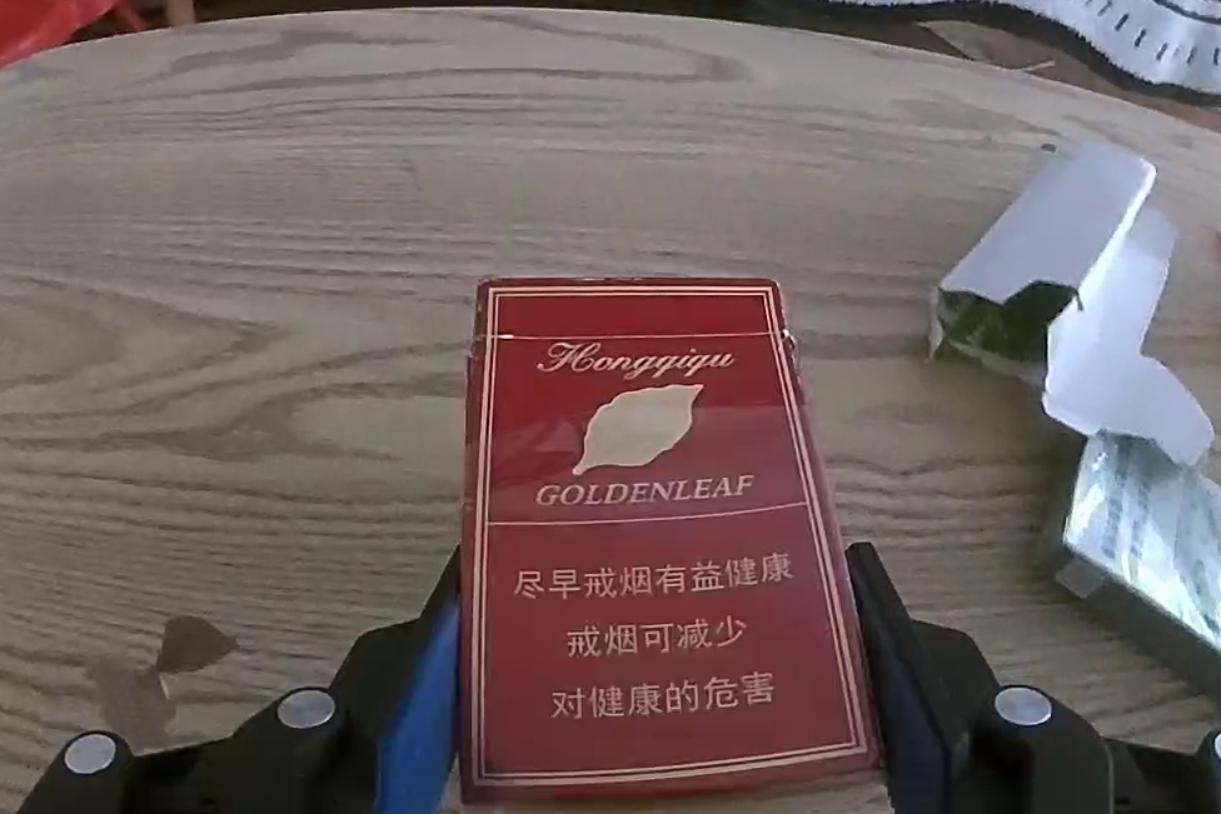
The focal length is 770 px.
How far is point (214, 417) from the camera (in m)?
0.172
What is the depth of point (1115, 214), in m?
0.199
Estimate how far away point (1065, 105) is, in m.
0.323
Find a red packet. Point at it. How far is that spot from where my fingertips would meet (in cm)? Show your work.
Where the fingertips would meet: pixel (656, 569), depth ≈ 13.1 cm
Red packet: pixel (657, 632), depth ≈ 9.2 cm
Forward = object depth - fingertip depth = 9.2 - 13.1 = -3.9 cm
Right of the fingertips ≈ 0.0 cm
Down from the fingertips ≈ -0.2 cm
Total distance = √(forward² + right² + down²) = √((-3.9)² + 0.0² + (-0.2)²) = 3.9 cm
